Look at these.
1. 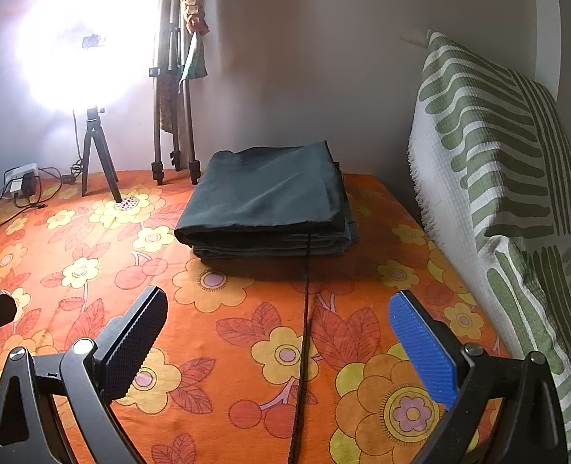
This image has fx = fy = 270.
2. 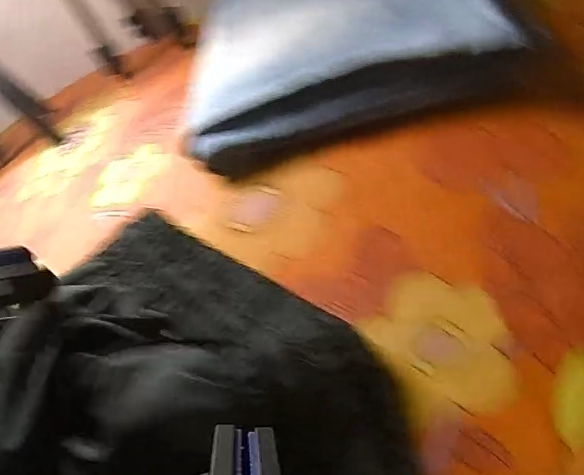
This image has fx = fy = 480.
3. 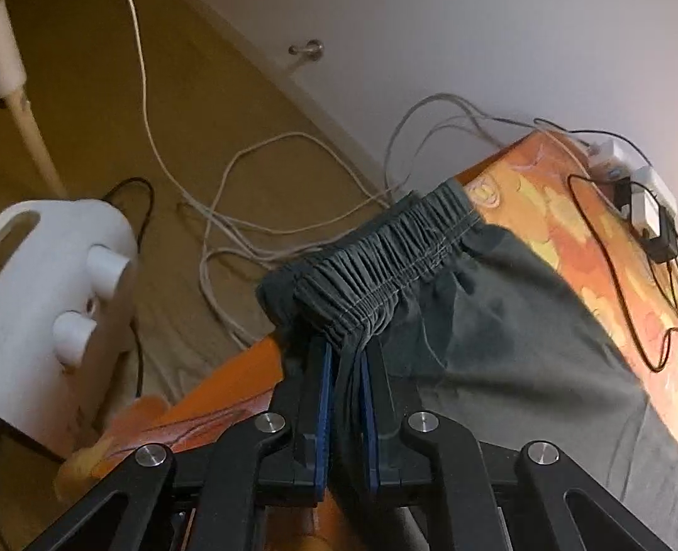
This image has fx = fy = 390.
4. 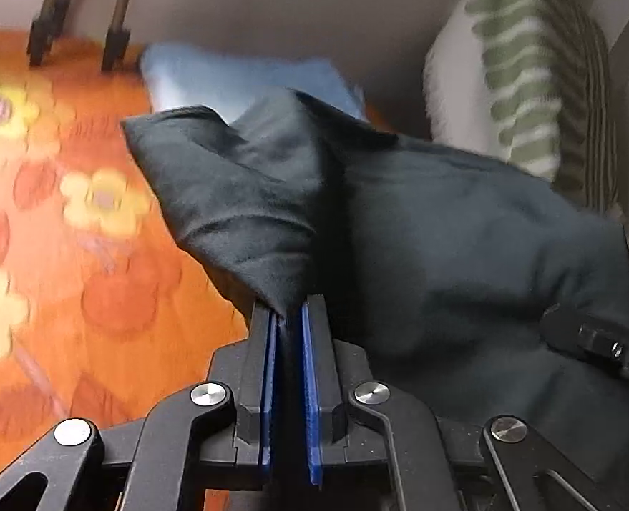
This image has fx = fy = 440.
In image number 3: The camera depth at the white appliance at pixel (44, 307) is 19.5 centimetres.
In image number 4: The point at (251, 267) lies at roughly 12.0 centimetres from the camera.
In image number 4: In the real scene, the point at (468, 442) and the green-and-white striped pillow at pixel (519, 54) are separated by 67.3 centimetres, point to point.
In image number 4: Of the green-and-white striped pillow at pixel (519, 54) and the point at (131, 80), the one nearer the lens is the point at (131, 80).
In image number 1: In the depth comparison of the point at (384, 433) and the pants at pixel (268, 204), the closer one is the point at (384, 433).
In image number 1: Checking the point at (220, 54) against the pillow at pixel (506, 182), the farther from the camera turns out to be the point at (220, 54).
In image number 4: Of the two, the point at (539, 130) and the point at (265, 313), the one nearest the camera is the point at (265, 313).
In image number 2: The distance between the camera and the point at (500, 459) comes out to 15.9 centimetres.
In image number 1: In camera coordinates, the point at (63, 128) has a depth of 50.0 centimetres.
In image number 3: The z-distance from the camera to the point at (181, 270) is 50.4 centimetres.
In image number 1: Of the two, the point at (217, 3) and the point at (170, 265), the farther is the point at (217, 3).
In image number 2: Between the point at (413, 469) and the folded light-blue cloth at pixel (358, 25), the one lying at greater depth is the folded light-blue cloth at pixel (358, 25).
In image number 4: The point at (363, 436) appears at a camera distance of 7.8 centimetres.
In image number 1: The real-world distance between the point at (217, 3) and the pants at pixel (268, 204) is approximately 46.5 centimetres.
